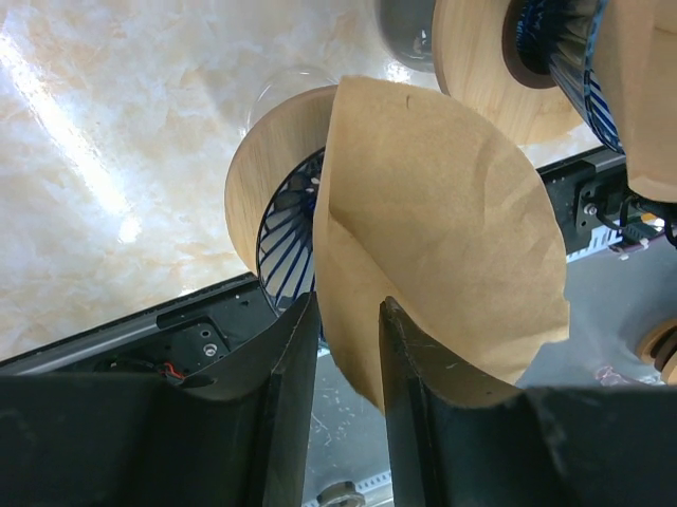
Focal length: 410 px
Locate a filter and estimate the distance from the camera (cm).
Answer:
(444, 232), 16 centimeters
